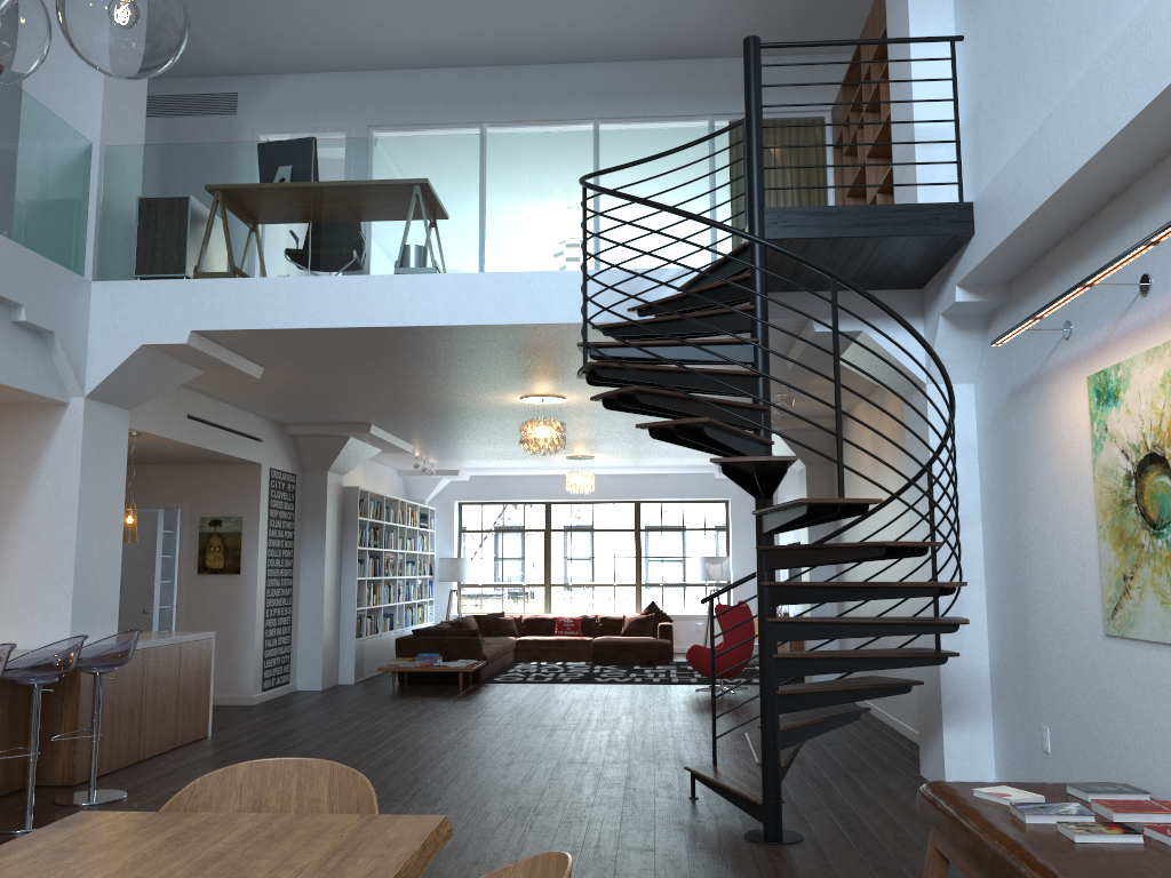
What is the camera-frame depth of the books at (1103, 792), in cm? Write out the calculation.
Edge pixels: (1067, 793), (1145, 790)
Physical span parallel to the image plane ≈ 31.2 cm
Span in the image = √((1145 − 1067)² + (793 − 790)²) = 78 px
Focal length ≈ 1010 px
Depth = focal length × physical span / span in the image = 1010 × 31.2 / 78 = 404.0 cm
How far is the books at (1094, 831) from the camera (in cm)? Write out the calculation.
Edge pixels: (1058, 832), (1141, 833)
Physical span parallel to the image plane ≈ 28.4 cm
Span in the image = √((1141 − 1058)² + (833 − 832)²) = 83 px
Depth = focal length × physical span / span in the image = 1010 × 28.4 / 83 = 345.6 cm
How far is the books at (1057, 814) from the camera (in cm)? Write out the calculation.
Edge pixels: (1011, 814), (1093, 812)
Physical span parallel to the image plane ≈ 30.0 cm
Span in the image = √((1093 − 1011)² + (814 − 812)²) = 82 px
Depth = focal length × physical span / span in the image = 1010 × 30.0 / 82 = 369.5 cm
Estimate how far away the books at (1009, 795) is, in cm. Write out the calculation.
Edge pixels: (973, 788), (1043, 802)
Physical span parallel to the image plane ≈ 28.4 cm
Span in the image = √((1043 − 973)² + (802 − 788)²) = 71 px
Depth = focal length × physical span / span in the image = 1010 × 28.4 / 71 = 404.0 cm
